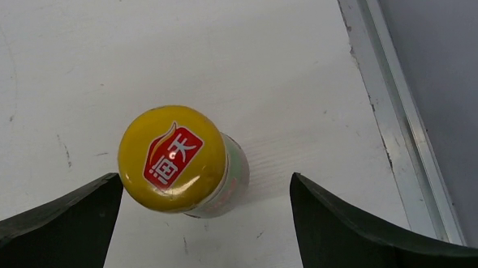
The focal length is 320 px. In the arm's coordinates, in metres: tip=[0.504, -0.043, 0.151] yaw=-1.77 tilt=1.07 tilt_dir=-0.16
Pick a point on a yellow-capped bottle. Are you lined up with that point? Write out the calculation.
Yellow-capped bottle: pixel (181, 166)
Going straight down, the gripper lands at: (205, 182)
Offset right in the picture ~ 0.000 m
Offset up in the picture ~ 0.000 m
Picture right, in the arm's axes = (cos(yaw), sin(yaw)) = (cos(-1.77), sin(-1.77)) = (-0.198, -0.980)
Picture up, in the arm's axes = (-sin(yaw), cos(yaw)) = (0.980, -0.198)
Move = offset right * picture right + offset up * picture up = 0.000 * (-0.198, -0.980) + 0.000 * (0.980, -0.198) = (0.000, 0.000) m
Goal = tip + move = (0.504, -0.043) + (0.000, 0.000) = (0.504, -0.043) m
Length of the move = sqrt(0.000**2 + 0.000**2) = 0.000 m
Lined up (within 0.02 m)? 0.000 < 0.02, so yes
